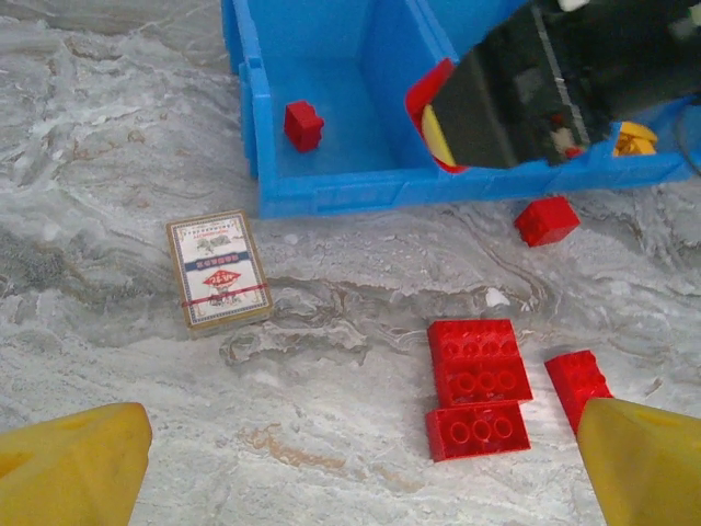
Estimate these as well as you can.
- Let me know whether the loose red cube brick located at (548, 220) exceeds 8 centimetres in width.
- no
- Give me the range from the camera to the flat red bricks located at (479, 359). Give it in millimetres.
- 311 millimetres
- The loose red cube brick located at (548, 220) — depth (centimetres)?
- 38.1 centimetres
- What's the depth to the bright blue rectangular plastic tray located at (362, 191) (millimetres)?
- 331 millimetres
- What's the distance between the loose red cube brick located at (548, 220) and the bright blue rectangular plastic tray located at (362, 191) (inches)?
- 6.9 inches
